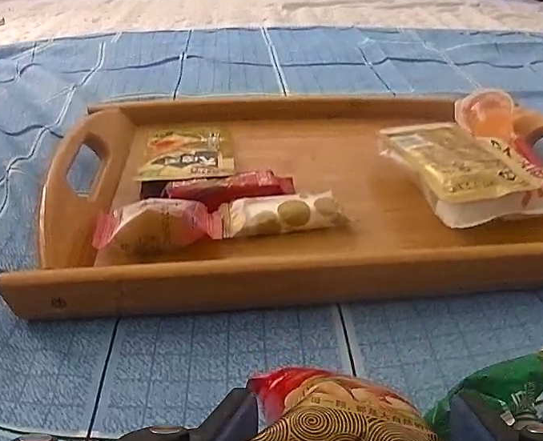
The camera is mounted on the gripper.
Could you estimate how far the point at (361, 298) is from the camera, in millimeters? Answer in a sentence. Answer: In this image, the depth of the point at (361, 298) is roughly 290 mm.
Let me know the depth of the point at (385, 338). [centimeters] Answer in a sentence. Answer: The depth of the point at (385, 338) is 26.7 cm.
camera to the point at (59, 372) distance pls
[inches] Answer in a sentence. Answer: Seen from the camera, the point at (59, 372) lies at a depth of 9.7 in.
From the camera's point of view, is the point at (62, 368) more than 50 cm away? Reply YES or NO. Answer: NO
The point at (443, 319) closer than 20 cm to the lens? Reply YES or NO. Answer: NO
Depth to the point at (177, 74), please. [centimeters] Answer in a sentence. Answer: The point at (177, 74) has a depth from the camera of 63.1 cm.
